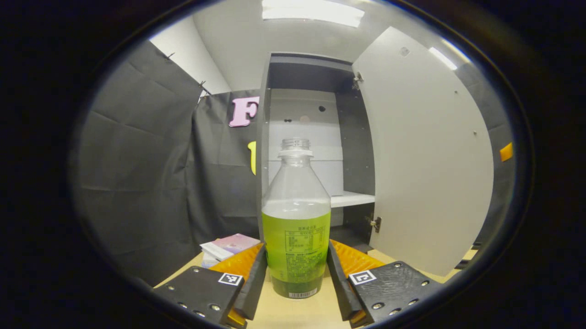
- please estimate depth for point 238,106
- Around 47.0 in
- Where in the image can you see the bottle? It may not be in the frame, in which case answer "unknown".
- 296,228
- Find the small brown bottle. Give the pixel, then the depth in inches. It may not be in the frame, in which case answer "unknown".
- unknown
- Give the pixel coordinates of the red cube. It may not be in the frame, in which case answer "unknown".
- unknown
- Give me the range from the camera to point 375,134.
- Around 17.2 in
